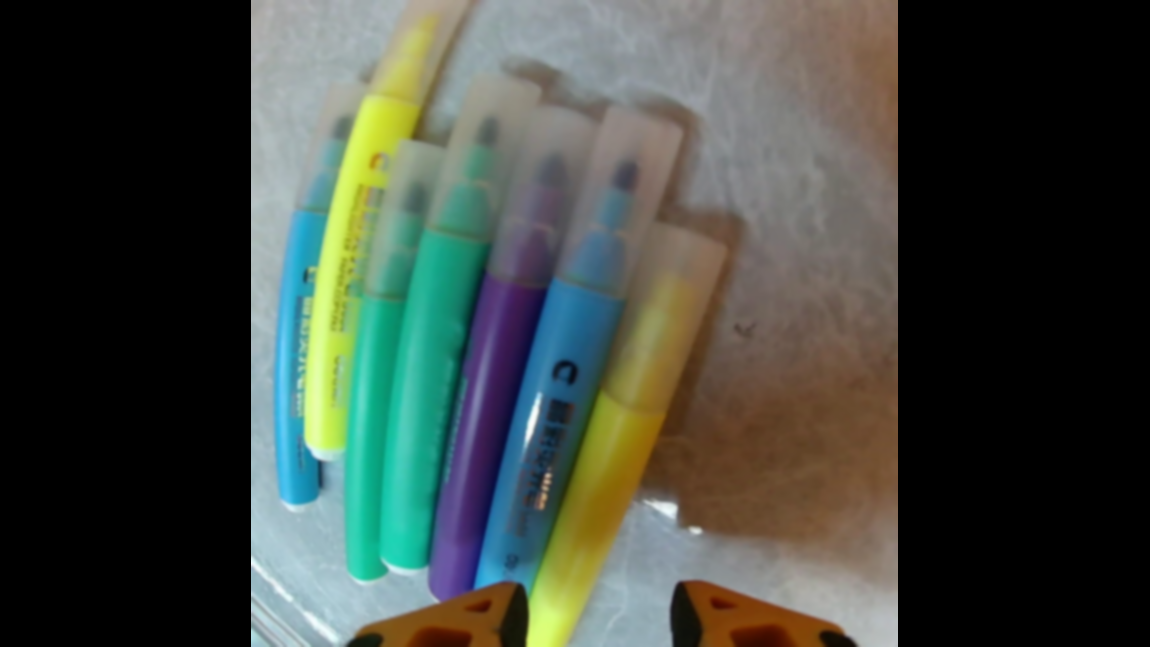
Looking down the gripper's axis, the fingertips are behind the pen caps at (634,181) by 1.2 inches.
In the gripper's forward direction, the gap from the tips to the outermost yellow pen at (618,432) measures 0.6 inches.
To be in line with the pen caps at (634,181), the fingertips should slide 0.3 inches to the right.
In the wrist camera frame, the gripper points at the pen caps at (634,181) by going up.
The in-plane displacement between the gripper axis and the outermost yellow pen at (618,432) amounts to 0.2 inches to the right and 1.3 inches up.
